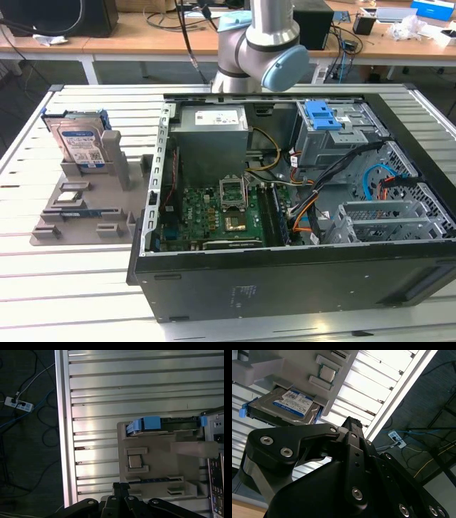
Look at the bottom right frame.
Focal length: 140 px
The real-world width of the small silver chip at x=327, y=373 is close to 3.3 cm.
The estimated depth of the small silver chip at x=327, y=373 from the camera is 31.4 cm.
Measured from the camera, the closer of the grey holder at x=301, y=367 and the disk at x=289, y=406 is the disk.
